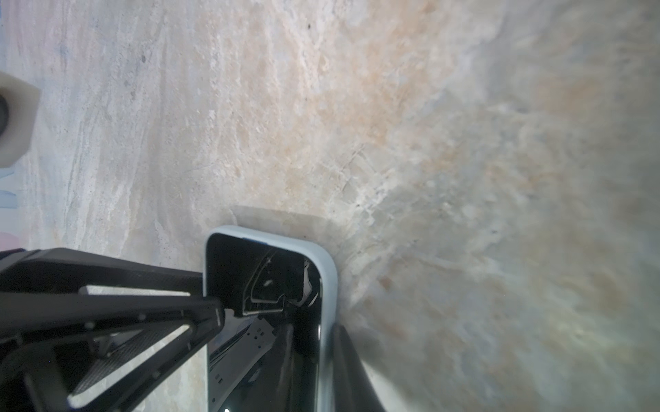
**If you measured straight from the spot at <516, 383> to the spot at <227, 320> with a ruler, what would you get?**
4.5 in

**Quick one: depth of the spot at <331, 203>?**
3.8 in

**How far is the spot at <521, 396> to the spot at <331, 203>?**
3.3 in

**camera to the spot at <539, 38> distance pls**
2.5 in

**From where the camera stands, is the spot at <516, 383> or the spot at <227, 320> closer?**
the spot at <516, 383>

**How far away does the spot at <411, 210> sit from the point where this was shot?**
3.2 in

